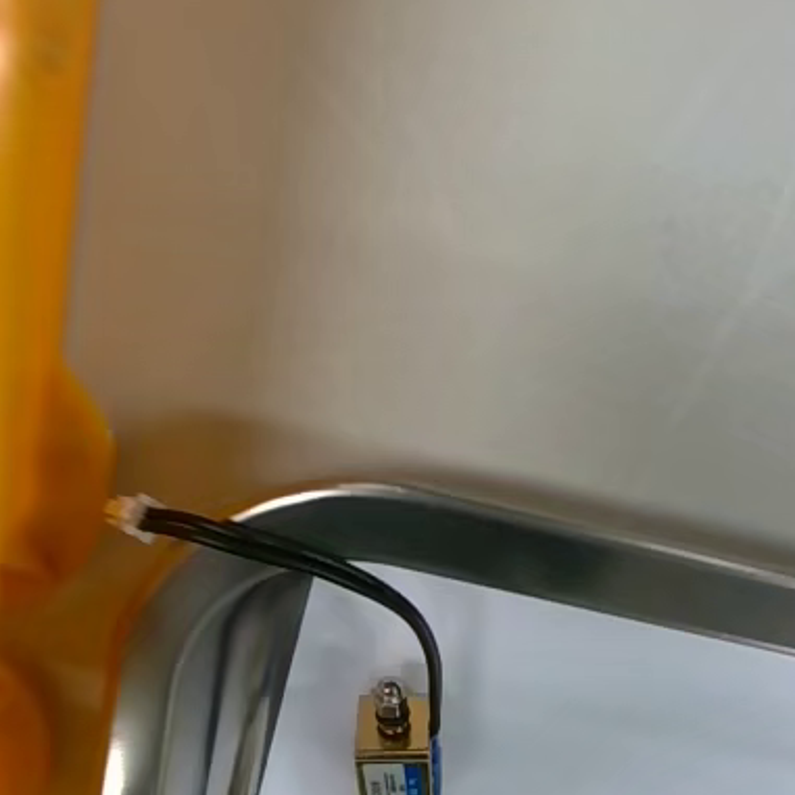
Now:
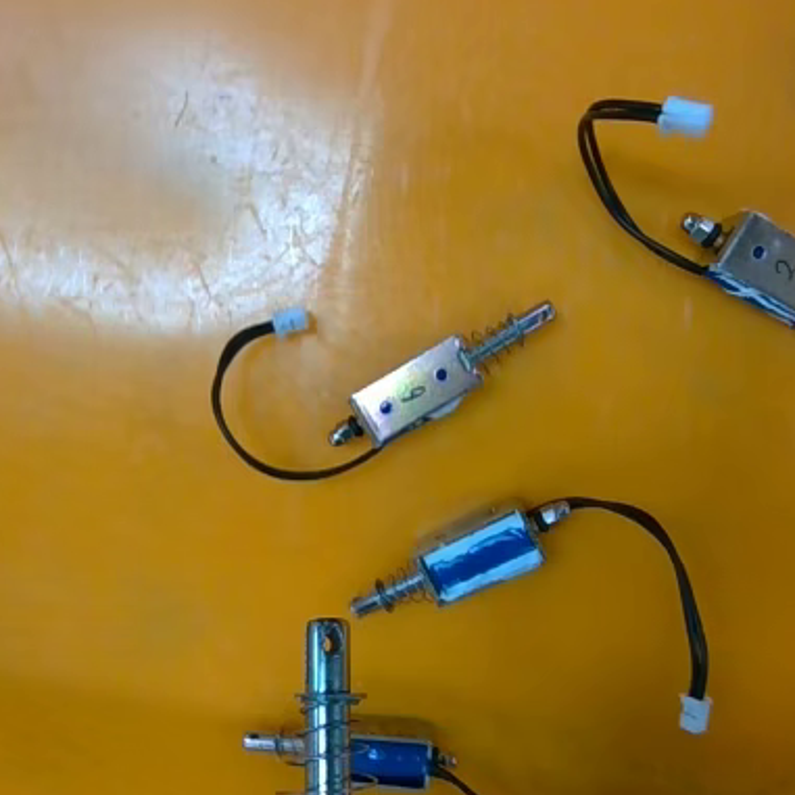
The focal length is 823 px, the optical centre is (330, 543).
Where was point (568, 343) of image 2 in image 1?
out of view
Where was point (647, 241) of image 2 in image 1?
out of view
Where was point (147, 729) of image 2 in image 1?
out of view
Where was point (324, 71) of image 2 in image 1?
out of view
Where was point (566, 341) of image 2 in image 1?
out of view
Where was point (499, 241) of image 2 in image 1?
out of view
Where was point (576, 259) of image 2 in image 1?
out of view
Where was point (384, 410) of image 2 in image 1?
out of view
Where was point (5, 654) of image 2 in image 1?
out of view
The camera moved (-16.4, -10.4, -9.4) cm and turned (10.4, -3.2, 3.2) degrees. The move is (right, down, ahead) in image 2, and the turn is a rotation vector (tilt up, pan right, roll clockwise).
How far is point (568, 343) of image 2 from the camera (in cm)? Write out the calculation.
Match in image 1: out of view, so can't triangulate
Depth by eye ≈ 20.3 cm
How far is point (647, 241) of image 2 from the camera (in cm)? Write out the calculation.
Match in image 1: out of view, so can't triangulate
Depth by eye ≈ 19.3 cm
